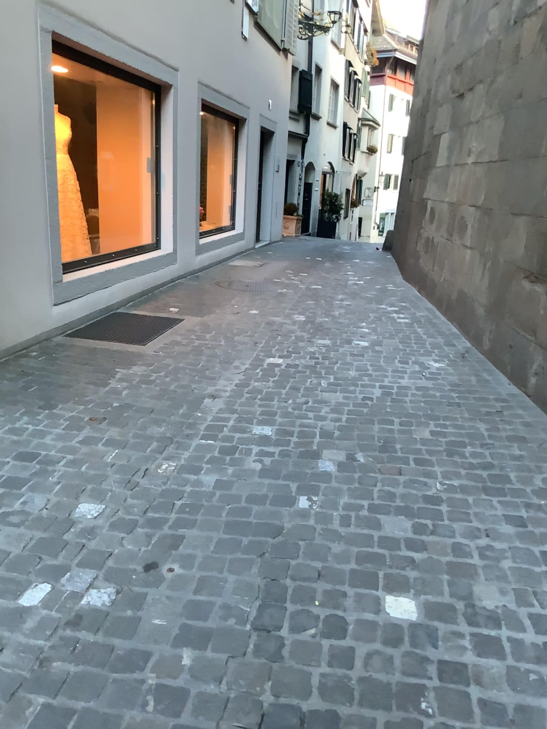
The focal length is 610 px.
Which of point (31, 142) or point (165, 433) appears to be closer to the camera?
point (165, 433)

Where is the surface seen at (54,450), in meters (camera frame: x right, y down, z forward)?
(-0.98, 0.42, 2.71)

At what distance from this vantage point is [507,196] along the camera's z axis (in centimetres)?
428

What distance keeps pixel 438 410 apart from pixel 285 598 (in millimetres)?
1766

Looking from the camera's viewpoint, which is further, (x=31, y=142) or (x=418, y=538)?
(x=31, y=142)

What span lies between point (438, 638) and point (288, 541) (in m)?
0.62

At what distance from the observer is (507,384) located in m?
3.72

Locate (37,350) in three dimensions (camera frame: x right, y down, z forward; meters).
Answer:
(-1.59, -0.04, 4.10)

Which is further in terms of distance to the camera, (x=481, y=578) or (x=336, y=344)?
(x=336, y=344)

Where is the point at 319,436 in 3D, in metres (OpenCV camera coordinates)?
(0.23, 0.39, 2.98)

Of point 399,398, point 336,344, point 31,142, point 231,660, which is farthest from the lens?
point 336,344

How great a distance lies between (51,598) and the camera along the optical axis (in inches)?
71.3

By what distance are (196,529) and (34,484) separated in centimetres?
73

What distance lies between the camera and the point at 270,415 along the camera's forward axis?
3.21m

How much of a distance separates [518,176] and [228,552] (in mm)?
3346

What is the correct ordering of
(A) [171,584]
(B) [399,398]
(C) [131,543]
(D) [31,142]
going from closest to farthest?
(A) [171,584] → (C) [131,543] → (B) [399,398] → (D) [31,142]

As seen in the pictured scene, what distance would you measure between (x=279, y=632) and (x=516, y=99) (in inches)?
157

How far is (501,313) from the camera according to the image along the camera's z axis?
414 centimetres

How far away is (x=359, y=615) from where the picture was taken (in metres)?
1.76

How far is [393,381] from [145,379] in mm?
1523

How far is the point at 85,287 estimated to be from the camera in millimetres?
4824

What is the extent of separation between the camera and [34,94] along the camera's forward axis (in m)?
3.88

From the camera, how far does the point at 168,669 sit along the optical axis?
5.14 feet
